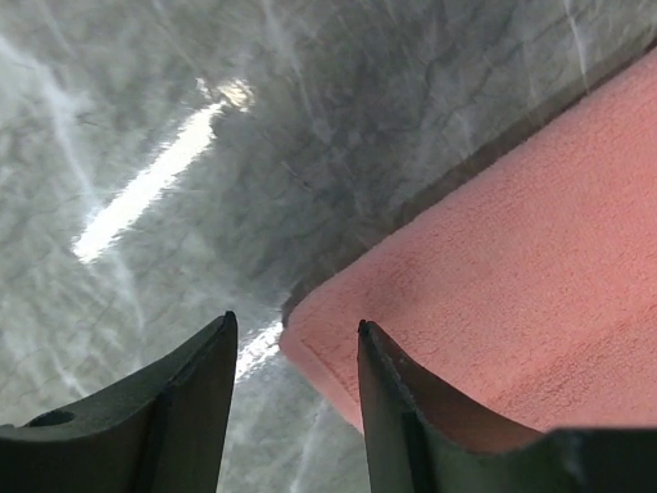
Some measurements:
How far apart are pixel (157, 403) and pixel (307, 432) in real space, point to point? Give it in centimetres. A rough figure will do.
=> My estimate is 12 centimeters.
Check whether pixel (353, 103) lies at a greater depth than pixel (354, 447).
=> no
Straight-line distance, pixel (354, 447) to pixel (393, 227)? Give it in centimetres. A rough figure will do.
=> My estimate is 9 centimeters.
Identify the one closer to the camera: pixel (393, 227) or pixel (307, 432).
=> Pretty sure it's pixel (393, 227).
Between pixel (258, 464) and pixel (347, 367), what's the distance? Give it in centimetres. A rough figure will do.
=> Just about 6 centimeters.
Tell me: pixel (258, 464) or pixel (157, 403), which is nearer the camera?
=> Pixel (157, 403) is closest.
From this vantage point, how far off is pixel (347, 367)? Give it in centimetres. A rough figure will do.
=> 17 centimeters, roughly.
